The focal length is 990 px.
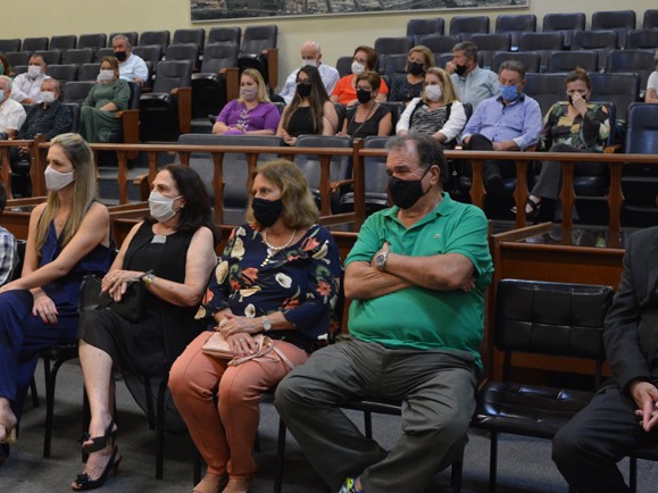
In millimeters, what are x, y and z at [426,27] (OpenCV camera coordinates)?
(909, -2066, 9481)

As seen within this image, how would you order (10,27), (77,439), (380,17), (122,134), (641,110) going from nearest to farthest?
(77,439) < (641,110) < (122,134) < (380,17) < (10,27)

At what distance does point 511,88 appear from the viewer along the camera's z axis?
620 centimetres

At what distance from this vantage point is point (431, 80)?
20.8ft

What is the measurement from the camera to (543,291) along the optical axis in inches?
131

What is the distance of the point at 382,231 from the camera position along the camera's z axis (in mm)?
3334

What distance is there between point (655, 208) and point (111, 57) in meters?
5.00

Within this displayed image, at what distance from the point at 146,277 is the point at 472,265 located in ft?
3.75

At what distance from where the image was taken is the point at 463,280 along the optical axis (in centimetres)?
312

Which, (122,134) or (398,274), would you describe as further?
(122,134)

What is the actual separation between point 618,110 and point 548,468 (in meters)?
4.16

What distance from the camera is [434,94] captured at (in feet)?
20.8

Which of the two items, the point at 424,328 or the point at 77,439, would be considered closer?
the point at 424,328

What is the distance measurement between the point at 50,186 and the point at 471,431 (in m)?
1.89

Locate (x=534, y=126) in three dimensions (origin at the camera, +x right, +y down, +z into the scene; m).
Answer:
(1.25, -0.74, 6.24)

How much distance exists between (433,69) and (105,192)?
253 cm

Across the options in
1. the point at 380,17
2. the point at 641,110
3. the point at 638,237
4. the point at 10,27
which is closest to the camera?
the point at 638,237

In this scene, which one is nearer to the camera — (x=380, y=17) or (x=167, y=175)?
(x=167, y=175)

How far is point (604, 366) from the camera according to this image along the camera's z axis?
3.98 metres

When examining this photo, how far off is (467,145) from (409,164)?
2764 mm

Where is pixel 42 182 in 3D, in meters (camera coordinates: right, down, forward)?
(-1.66, -0.37, 5.60)

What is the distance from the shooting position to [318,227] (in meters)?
3.42

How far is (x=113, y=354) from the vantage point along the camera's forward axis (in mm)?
3453
